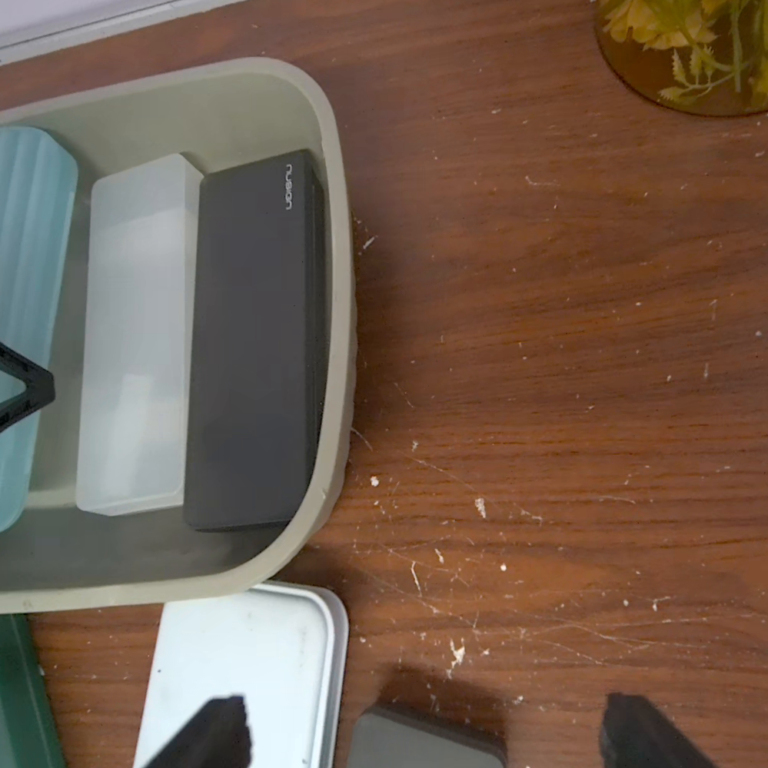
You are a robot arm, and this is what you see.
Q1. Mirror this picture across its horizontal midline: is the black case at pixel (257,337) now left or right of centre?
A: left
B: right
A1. A

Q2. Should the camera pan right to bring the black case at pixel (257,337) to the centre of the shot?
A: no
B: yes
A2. A

